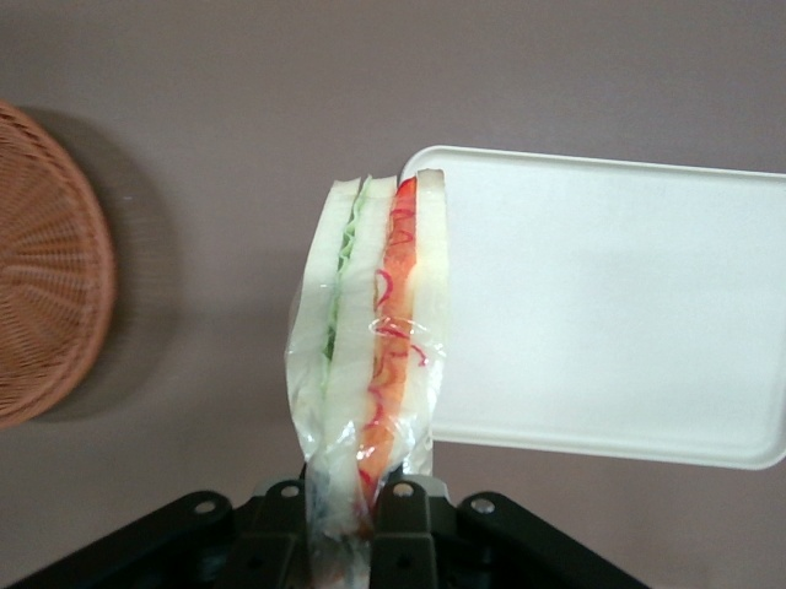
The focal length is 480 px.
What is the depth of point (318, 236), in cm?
18.4
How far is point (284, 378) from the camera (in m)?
0.452
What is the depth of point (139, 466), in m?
0.470
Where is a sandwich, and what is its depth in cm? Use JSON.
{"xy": [369, 356], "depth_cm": 14.5}
